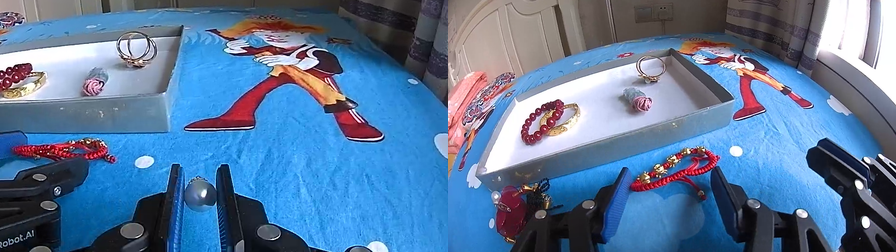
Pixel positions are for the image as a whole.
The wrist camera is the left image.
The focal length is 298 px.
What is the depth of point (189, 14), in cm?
54.0
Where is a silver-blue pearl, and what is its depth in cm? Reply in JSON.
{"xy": [200, 197], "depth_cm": 11.1}
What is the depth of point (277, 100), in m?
0.251
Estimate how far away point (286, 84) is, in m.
0.277
